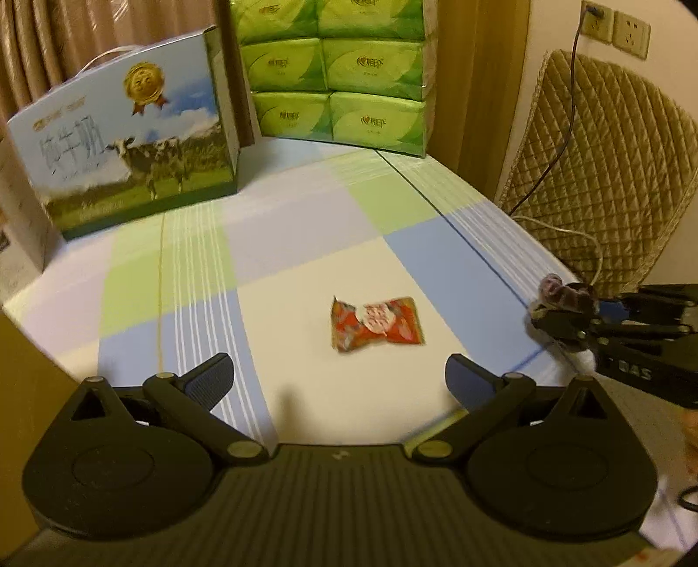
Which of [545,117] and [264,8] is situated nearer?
[264,8]

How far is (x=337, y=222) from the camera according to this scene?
331 millimetres

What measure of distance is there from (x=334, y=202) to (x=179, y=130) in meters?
0.193

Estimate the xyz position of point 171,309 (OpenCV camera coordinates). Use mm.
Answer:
(-150, 29, 262)

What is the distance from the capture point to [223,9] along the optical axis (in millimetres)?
825

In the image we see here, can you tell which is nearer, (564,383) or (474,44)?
(564,383)

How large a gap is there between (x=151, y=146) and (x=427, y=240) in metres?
0.314

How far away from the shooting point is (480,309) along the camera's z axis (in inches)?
9.91

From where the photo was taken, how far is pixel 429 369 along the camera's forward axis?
220 millimetres

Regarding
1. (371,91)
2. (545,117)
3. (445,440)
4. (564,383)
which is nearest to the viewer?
(445,440)

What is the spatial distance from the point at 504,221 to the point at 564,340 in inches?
6.88

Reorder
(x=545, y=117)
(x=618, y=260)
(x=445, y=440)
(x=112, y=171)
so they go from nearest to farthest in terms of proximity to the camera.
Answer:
(x=445, y=440) < (x=112, y=171) < (x=618, y=260) < (x=545, y=117)

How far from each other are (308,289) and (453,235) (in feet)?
0.507

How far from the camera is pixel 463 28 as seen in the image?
1.519 feet

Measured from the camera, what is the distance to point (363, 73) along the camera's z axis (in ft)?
1.157

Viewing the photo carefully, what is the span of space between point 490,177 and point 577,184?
30.3 centimetres

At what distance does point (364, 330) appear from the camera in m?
0.224

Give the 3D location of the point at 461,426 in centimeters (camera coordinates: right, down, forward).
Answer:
(2.9, 3.5, 6.8)

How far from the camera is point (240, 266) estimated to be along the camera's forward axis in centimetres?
29.4

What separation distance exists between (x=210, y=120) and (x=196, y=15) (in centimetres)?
98.8

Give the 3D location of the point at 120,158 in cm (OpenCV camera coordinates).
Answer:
(-25.2, -13.6, 29.2)

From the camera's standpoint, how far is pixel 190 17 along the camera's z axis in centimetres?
79.3

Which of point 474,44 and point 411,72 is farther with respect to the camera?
point 474,44
